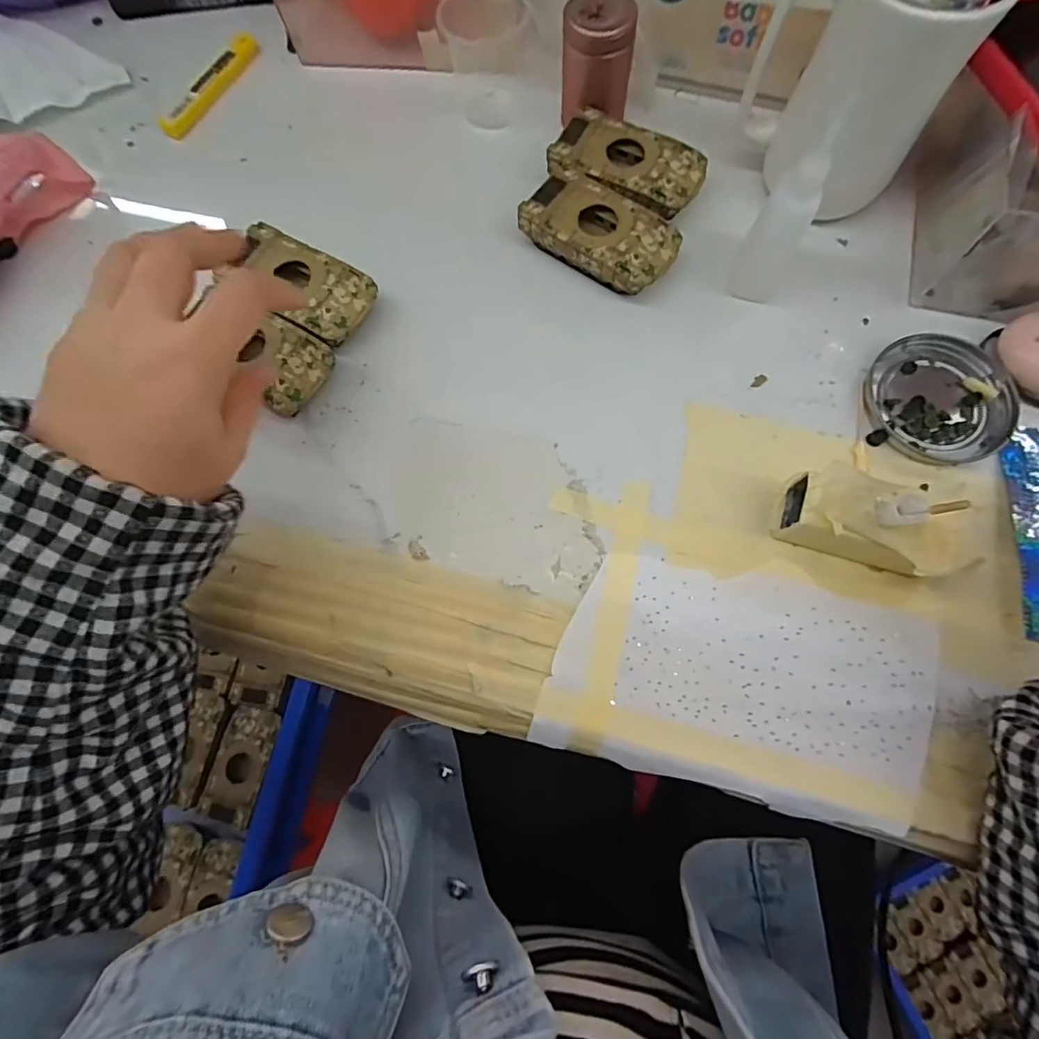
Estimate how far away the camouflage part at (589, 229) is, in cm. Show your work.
Edges: (533, 193), (666, 271)
Real span parallel to the image plane ≈ 9.8 cm
Span in pixels = √((666 − 533)² + (271 − 193)²) = 154 px
Focal length ≈ 520 px
Depth = focal length × real span ÷ span in pixels = 520 × 9.8 ÷ 154 = 33.1 cm
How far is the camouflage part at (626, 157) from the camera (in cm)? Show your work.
Edges: (558, 138), (699, 191)
Real span parallel to the image plane ≈ 9.9 cm
Span in pixels = √((699 − 558)² + (191 − 138)²) = 151 px
Depth = focal length × real span ÷ span in pixels = 520 × 9.9 ÷ 151 = 34.1 cm
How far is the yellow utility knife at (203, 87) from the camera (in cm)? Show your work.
Edges: (254, 38), (165, 134)
Real span parallel to the image plane ≈ 10.0 cm
Span in pixels = √((254 − 165)² + (134 − 38)²) = 131 px
Depth = focal length × real span ÷ span in pixels = 520 × 10.0 ÷ 131 = 39.7 cm
